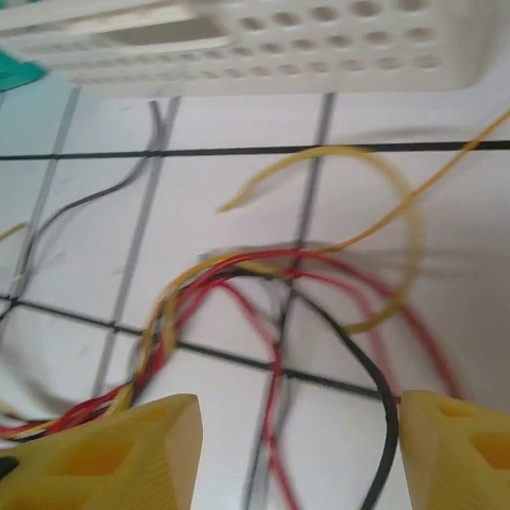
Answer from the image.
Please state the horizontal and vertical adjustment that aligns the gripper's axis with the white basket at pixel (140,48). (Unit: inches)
Left 2.8 inches; up 2.9 inches.

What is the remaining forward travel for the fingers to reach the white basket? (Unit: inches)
Approx. 5.6 inches.

